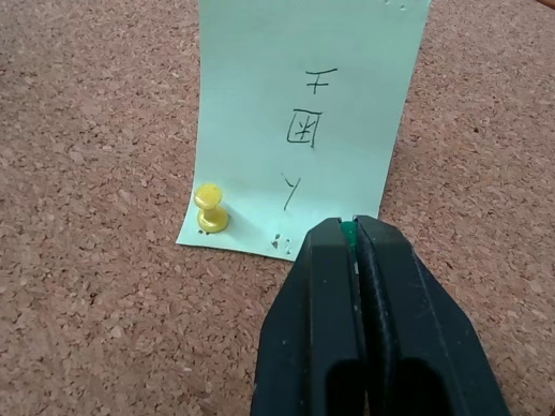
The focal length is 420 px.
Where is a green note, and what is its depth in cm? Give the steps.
Position in the image: (312, 40)
Opposite edges: (200, 94), (398, 123)
Apparent size = √((398 - 200)² + (123 - 94)²) = 200 px
Actual size ≈ 4.9 cm
Depth = focal length · actual size / apparent size = 420 · 4.9 / 200 = 10.3 cm
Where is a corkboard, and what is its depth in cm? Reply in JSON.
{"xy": [114, 335], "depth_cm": 9.2}
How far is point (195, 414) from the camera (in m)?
0.085
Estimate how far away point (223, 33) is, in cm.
9.5
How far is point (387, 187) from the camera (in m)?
0.122
